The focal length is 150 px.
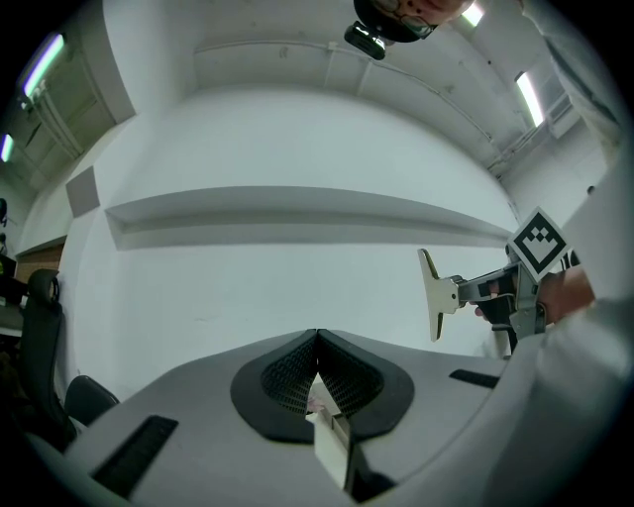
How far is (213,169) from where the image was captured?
46.9 centimetres

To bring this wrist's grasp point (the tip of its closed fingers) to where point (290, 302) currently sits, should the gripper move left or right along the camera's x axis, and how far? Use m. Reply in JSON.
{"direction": "left", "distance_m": 0.100}

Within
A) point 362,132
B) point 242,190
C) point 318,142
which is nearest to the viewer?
point 242,190

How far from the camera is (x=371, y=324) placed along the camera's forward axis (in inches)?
21.43

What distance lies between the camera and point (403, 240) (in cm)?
72.6

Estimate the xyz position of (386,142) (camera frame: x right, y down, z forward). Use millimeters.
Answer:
(456, -725, 776)

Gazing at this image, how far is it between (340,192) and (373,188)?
15.3cm

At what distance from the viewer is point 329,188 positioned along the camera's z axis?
1.735 feet

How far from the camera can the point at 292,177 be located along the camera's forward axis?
1.678 ft

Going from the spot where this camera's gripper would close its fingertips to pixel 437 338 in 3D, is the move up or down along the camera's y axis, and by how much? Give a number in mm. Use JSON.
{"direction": "down", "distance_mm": 102}

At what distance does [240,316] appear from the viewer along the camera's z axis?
0.472m

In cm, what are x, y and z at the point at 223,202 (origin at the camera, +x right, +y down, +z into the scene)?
(-37.1, -20.8, 52.5)

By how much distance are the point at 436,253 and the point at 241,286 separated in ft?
3.360

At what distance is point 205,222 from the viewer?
1.847 ft

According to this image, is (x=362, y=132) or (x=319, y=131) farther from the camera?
(x=362, y=132)

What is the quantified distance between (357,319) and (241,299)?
1.446ft

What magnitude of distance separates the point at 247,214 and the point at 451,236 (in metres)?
1.282

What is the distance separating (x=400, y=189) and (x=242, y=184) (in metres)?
0.673

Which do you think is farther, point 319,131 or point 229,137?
point 319,131

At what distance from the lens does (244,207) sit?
0.574 meters

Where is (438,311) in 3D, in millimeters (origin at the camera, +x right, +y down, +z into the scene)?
(212, 99, 207)

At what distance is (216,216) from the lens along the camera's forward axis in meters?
0.581

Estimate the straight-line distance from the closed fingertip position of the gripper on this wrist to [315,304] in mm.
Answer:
447

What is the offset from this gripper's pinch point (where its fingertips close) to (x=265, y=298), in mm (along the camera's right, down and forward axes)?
(-188, 107, 402)

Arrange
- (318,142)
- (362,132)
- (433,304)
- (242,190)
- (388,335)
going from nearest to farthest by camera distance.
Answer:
1. (433,304)
2. (242,190)
3. (388,335)
4. (318,142)
5. (362,132)

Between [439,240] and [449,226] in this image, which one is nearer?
[439,240]

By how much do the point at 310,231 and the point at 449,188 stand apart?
983 millimetres
